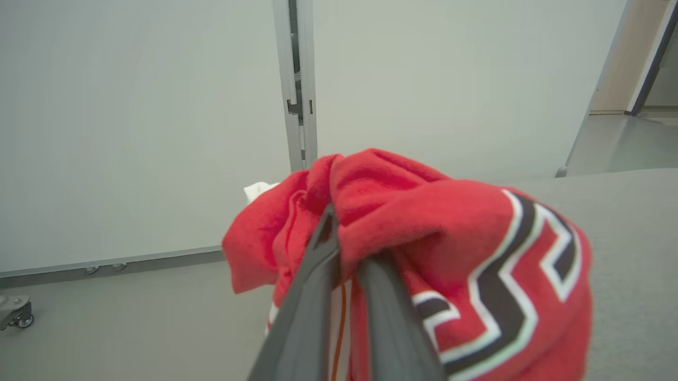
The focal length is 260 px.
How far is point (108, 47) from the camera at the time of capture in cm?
52.9

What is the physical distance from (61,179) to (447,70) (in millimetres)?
1041

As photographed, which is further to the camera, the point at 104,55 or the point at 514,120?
the point at 514,120

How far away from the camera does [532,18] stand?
26.98 inches

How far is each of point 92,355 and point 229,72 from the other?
740 millimetres

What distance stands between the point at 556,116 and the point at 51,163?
4.794ft

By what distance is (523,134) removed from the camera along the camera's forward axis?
85.1 centimetres

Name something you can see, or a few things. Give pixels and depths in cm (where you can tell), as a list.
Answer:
- clothing (423, 228)
- seat (635, 238)
- pale wall (159, 132): 62.7 cm

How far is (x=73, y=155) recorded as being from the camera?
0.604 m

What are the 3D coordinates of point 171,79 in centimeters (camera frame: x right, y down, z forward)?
(-38.1, -25.2, 58.3)

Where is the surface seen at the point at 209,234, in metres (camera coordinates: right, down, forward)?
(-0.389, 0.136, 0.779)

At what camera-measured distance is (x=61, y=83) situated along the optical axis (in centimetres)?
53.6

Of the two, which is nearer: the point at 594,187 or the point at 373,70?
the point at 594,187

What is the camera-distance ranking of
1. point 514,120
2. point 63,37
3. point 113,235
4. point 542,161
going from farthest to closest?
1. point 542,161
2. point 514,120
3. point 113,235
4. point 63,37

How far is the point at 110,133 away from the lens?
0.603 meters

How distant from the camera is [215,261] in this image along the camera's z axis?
0.847 meters

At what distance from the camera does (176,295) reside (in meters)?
0.728

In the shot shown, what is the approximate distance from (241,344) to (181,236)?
0.363m
